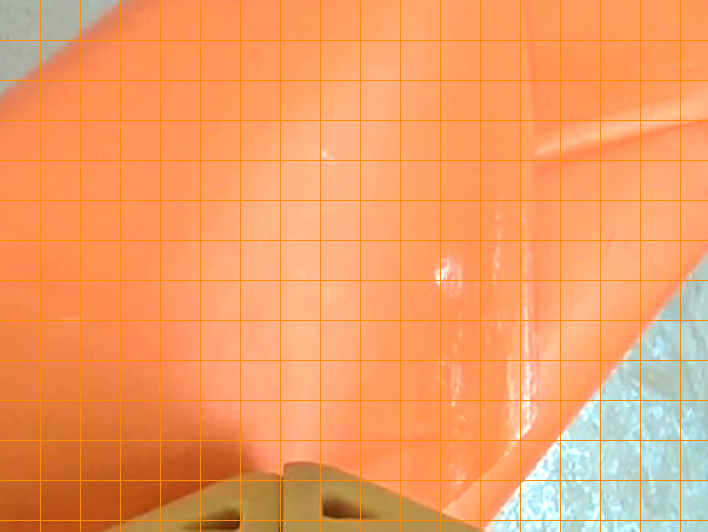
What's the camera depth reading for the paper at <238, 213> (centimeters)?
9.2 cm.
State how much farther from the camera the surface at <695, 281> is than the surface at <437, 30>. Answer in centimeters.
22.3 cm.
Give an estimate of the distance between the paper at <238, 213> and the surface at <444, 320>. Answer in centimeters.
2.7 cm.
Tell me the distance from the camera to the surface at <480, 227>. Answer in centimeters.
10.4 cm.
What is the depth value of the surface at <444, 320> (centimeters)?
10.2 cm.
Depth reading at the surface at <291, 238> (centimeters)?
9.5 cm.
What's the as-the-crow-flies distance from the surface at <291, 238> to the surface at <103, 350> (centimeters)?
2.3 cm.
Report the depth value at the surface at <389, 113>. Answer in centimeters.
10.0 cm.
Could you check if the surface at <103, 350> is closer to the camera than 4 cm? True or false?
False.
